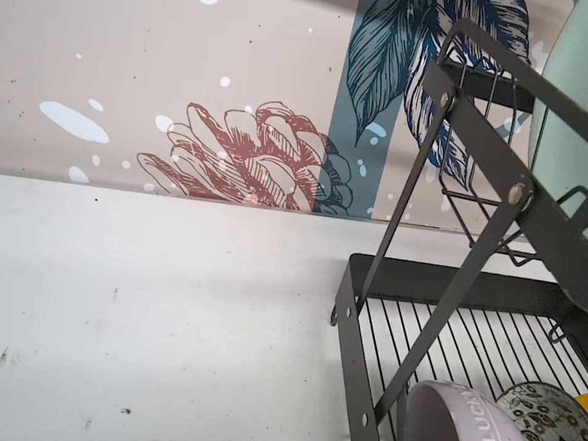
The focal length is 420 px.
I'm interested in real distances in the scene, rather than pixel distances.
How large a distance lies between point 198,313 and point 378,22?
348 millimetres

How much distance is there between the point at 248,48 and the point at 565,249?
16.45 inches

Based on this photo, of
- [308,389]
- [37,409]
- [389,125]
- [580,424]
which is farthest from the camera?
[389,125]

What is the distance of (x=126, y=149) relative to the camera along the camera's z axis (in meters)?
0.532

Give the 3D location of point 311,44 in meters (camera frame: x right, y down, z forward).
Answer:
(0.025, -0.180, 0.487)

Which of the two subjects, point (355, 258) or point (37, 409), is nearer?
point (37, 409)

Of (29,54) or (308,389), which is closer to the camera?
(308,389)

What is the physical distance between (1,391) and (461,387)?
314mm

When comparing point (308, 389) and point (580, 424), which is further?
point (308, 389)

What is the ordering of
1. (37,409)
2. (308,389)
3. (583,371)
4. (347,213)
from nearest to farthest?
(37,409), (308,389), (583,371), (347,213)

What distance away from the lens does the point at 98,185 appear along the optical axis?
21.68 inches

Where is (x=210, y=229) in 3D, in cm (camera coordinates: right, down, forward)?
(-8.9, 1.1, 49.2)

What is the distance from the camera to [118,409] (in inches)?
12.48

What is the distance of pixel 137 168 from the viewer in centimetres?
54.4

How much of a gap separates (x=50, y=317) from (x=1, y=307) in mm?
36

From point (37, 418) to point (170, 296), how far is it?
134 millimetres

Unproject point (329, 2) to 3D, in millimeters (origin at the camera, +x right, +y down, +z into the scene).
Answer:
(42, -213, 466)

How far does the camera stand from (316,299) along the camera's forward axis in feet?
1.434

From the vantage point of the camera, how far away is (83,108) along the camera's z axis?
506 millimetres

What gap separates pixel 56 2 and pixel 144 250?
0.230 metres

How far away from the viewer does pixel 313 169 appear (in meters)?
0.567

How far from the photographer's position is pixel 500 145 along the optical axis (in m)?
0.182

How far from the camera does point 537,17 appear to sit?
18.98 inches
